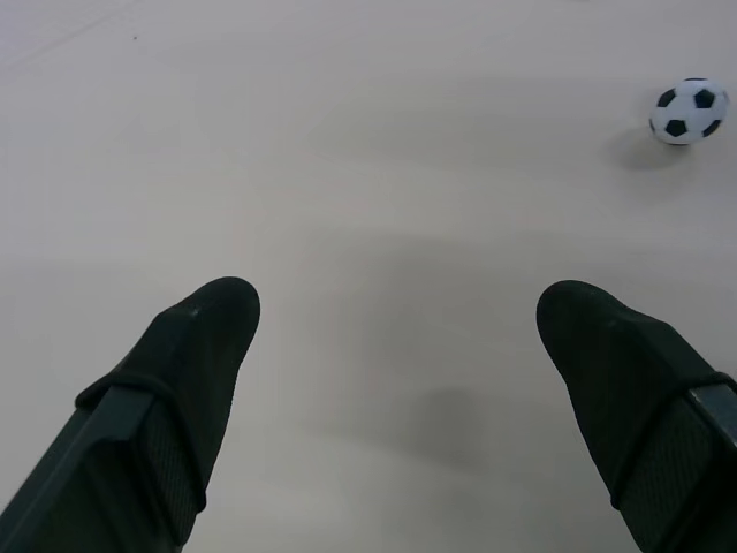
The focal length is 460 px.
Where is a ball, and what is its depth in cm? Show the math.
Location: (689, 111)
Endpoints: (673, 87), (705, 138)
Size in pixels = sqrt((705 - 673)**2 + (138 - 87)**2) = 60 px
Real size ~ 2.1 cm
Distance = focal length * real size / size in pixels = 460 * 2.1 / 60 = 16.1 cm
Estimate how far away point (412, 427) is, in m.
0.11
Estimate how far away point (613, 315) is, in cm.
7.8
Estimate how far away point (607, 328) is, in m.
0.08
